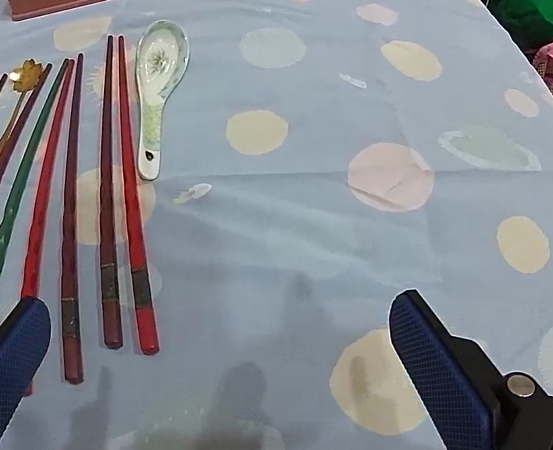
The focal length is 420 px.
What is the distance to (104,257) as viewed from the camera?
7.36 inches

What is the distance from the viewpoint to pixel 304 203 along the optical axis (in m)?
0.211

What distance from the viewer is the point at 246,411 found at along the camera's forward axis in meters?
0.158

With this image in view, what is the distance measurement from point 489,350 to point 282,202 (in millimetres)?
126

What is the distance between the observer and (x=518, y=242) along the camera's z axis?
201 mm

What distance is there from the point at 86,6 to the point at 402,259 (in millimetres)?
340

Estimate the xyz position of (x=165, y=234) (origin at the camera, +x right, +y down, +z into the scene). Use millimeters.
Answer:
(-54, 5, 200)

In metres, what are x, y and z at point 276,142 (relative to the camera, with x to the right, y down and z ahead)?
(0.000, -0.046, 0.232)

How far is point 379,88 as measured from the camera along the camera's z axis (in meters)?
0.259

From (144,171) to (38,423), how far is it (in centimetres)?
14.1

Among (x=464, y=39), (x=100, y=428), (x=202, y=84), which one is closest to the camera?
(x=100, y=428)

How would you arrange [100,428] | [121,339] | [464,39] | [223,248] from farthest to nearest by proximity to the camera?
1. [464,39]
2. [223,248]
3. [121,339]
4. [100,428]

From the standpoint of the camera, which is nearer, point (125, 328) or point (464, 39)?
point (125, 328)

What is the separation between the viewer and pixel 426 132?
0.783 feet

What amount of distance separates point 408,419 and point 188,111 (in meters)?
0.205

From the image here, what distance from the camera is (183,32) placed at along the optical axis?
28.6 cm

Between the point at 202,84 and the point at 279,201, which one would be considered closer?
the point at 279,201

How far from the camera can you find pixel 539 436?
58mm

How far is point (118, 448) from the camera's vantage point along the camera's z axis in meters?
0.145

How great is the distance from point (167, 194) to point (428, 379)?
0.525ft

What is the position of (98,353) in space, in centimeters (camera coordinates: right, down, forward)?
(-7.6, 5.8, 16.7)

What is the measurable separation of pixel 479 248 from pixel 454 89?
4.93 inches

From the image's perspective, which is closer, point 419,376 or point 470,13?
point 419,376
